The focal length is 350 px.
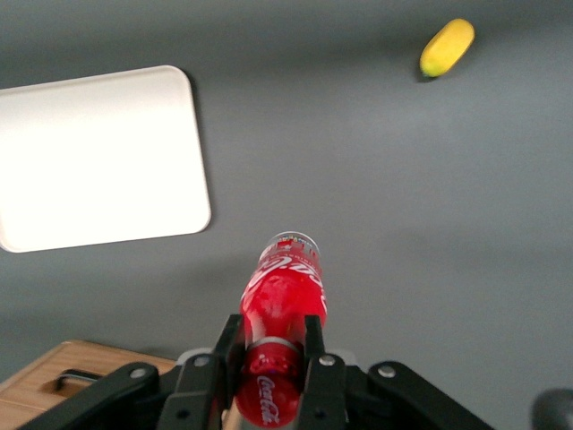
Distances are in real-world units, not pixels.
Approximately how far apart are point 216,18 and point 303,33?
134 mm

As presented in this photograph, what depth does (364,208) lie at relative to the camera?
1.817 ft

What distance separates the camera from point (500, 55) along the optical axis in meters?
0.511

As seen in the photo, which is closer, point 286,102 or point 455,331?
point 286,102

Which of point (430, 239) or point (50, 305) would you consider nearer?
point (430, 239)

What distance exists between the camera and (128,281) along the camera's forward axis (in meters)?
0.586

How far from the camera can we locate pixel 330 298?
0.579 m

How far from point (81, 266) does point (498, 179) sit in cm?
70.1

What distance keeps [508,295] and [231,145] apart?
0.516 metres

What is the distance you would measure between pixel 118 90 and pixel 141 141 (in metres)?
0.086

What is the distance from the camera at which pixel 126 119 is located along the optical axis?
54.2cm

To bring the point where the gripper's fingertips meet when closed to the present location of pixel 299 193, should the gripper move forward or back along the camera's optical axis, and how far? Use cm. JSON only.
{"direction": "forward", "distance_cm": 39.8}

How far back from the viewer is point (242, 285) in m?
0.580

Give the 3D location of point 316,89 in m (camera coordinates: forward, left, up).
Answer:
(0.527, -0.040, 0.194)

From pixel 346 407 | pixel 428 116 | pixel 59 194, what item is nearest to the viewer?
pixel 346 407

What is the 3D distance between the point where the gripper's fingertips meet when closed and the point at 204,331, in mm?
485

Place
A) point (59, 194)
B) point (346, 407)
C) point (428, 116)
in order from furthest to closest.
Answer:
1. point (59, 194)
2. point (428, 116)
3. point (346, 407)

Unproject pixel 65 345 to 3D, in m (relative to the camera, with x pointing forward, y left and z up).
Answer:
(0.589, 0.387, -0.224)

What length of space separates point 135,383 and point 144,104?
20.63 inches

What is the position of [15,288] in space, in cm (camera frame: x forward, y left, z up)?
(59.6, 48.0, -12.8)

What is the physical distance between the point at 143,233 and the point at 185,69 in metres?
0.271

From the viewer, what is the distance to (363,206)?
0.553 meters

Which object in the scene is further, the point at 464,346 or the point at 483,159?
the point at 464,346

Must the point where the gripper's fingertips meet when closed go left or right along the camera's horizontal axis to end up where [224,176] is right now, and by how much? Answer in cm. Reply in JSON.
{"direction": "left", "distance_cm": 9.6}

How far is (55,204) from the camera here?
569 millimetres

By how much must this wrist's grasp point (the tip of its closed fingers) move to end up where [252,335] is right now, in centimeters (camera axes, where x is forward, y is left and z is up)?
(-0.4, 0.7, 0.1)

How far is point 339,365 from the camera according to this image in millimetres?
104
